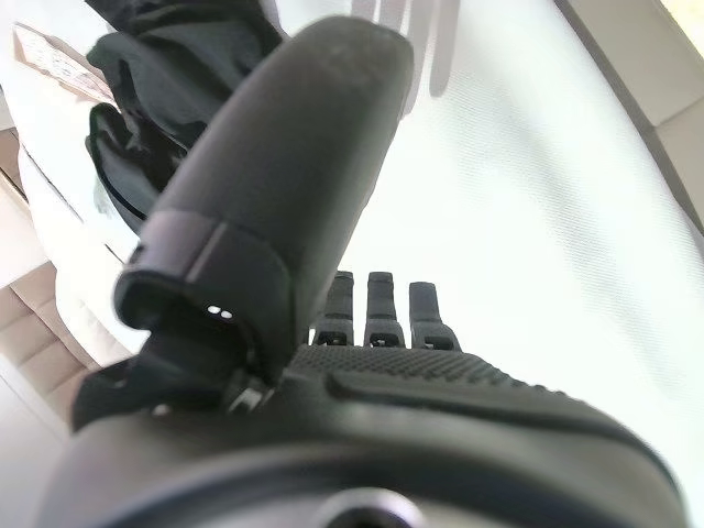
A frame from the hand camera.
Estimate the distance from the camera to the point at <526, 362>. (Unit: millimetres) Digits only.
344
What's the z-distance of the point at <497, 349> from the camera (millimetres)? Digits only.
350
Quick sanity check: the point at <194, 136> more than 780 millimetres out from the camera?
no
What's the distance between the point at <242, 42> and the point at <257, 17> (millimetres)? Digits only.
24
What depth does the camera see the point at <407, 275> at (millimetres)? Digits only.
354
